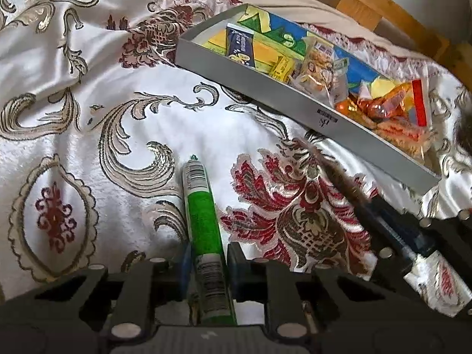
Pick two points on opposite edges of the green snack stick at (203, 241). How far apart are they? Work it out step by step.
Physical span ≈ 1.6 cm
Opposite edges: (191, 244), (221, 239)
Span in the image = √((221 − 191)² + (244 − 239)²) = 30 px
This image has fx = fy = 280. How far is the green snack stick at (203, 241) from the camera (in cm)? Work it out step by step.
Depth = focal length × physical span ÷ span in the image = 280 × 1.6 ÷ 30 = 14.9 cm
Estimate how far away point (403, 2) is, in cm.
50.5
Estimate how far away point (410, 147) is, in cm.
26.5
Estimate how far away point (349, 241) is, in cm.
21.8
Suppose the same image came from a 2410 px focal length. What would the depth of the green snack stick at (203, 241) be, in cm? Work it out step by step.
Depth = focal length × physical span ÷ span in the image = 2410 × 1.6 ÷ 30 = 128.5 cm
